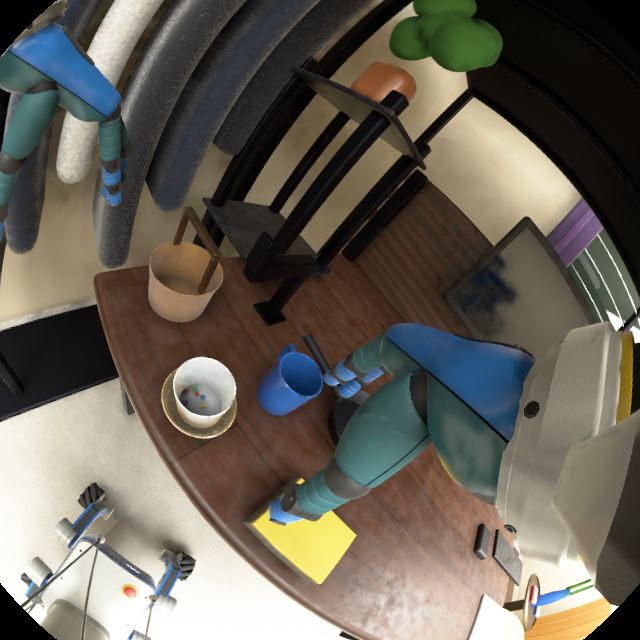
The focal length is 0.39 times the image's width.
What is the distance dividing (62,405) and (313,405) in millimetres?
1059

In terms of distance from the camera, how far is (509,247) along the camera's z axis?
0.671 meters

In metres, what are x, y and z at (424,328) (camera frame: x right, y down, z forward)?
(0.048, 0.004, 0.109)

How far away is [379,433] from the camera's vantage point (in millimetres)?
77

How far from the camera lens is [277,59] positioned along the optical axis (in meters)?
0.392

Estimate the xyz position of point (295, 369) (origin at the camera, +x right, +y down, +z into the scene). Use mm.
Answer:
(-48, 96, 478)

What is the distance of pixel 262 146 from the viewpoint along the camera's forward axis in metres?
0.693

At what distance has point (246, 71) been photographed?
13.59 inches

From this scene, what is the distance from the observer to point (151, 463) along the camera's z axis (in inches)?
28.88

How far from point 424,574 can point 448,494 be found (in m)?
0.286

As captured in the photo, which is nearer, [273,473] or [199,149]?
[273,473]

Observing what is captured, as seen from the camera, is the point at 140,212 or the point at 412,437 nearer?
the point at 412,437

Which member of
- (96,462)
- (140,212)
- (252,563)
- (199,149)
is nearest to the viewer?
(252,563)

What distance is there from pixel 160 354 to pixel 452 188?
2.076m

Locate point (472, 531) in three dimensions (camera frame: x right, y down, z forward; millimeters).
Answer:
(514, 713, 511)

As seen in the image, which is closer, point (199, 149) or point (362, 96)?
point (362, 96)

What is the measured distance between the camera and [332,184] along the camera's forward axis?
1.614ft

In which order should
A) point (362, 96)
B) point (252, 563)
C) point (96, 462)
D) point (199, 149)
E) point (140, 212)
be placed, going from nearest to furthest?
point (252, 563)
point (362, 96)
point (199, 149)
point (96, 462)
point (140, 212)

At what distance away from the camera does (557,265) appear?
58.1cm

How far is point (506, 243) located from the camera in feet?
2.234

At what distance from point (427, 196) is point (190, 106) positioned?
0.958 m

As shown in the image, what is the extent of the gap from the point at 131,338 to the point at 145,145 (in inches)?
15.39

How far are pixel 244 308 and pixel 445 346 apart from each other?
0.544 meters
